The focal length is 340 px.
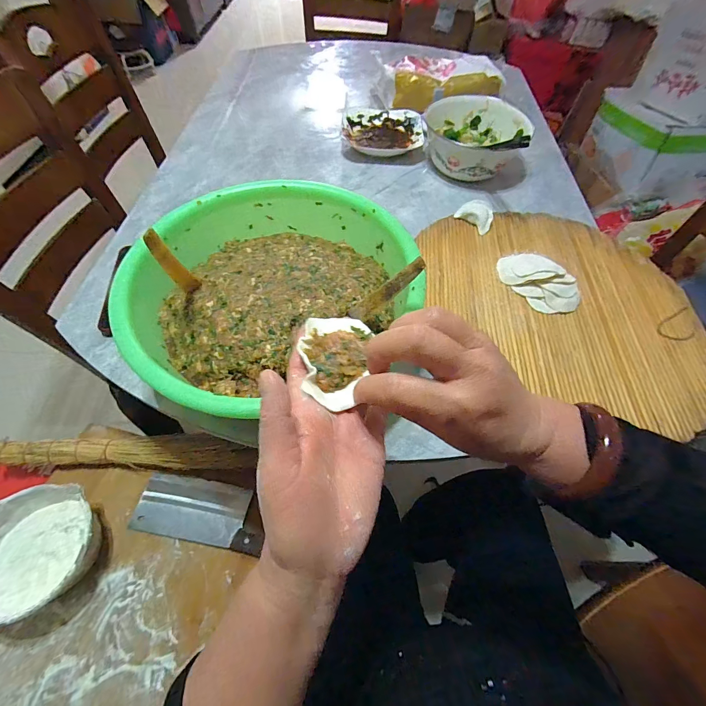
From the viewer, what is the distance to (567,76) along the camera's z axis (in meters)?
1.62

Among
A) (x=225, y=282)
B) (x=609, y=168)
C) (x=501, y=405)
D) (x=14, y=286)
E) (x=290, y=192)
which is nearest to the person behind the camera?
(x=501, y=405)

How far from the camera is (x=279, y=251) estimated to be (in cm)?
43.5

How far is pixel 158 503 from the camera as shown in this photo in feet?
1.92

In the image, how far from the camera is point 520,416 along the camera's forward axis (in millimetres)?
214

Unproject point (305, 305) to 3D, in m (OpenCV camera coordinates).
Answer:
(-0.053, -0.053, 0.381)

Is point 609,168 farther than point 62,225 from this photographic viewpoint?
Yes

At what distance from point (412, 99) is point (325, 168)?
0.970 ft

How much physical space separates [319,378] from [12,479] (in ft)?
2.45

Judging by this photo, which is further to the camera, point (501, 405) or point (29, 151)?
point (29, 151)

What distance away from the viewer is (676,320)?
48.7 cm

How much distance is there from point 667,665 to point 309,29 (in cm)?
221.3

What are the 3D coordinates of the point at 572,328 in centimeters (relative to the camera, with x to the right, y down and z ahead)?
(30.9, -3.5, 47.9)

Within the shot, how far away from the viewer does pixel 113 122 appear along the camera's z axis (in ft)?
3.22

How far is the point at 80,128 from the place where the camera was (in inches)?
33.14

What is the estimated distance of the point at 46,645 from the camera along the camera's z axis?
480 millimetres

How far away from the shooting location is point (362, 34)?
1.46 m

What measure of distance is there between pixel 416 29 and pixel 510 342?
1.72 metres

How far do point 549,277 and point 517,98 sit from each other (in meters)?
0.68

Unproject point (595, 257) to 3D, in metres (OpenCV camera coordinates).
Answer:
(0.400, -0.158, 0.559)

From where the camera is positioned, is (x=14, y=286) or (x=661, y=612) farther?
(x=14, y=286)

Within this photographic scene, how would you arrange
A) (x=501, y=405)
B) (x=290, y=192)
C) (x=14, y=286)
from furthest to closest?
(x=14, y=286)
(x=290, y=192)
(x=501, y=405)

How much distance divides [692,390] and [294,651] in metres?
0.54
